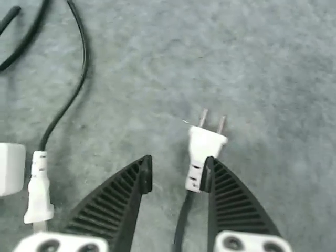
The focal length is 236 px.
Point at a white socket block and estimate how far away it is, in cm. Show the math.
Position in the image: (9, 168)
Edge pixels: (12, 143), (12, 193)
Apparent span = 193 − 143 = 50 px
True span ≈ 3.0 cm
Distance from the camera = focal length × true span / apparent span = 236 × 3.0 / 50 = 14.2 cm
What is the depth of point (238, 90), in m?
0.183
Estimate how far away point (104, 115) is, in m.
0.171
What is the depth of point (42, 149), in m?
0.156
